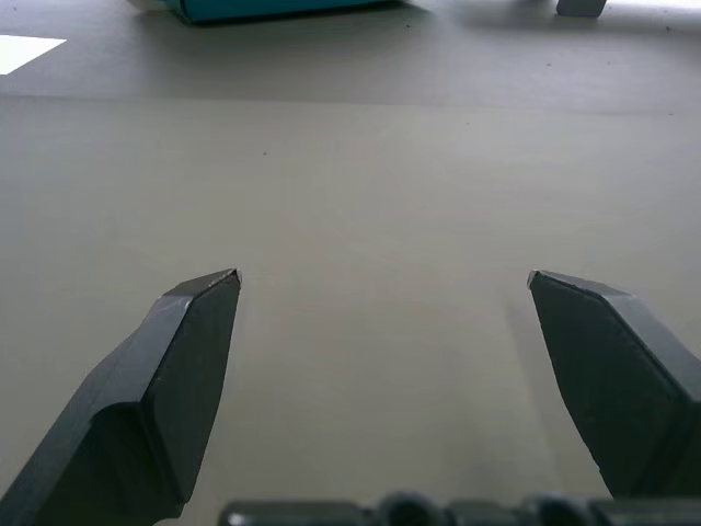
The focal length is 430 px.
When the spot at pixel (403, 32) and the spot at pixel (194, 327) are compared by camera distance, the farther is the spot at pixel (403, 32).
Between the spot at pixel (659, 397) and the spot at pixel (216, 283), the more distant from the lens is the spot at pixel (216, 283).
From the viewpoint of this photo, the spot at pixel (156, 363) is 6 cm away.
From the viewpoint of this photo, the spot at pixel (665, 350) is 6 cm away.
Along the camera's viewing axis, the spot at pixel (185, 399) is 7 cm out.
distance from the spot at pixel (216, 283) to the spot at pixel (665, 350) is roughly 8 cm
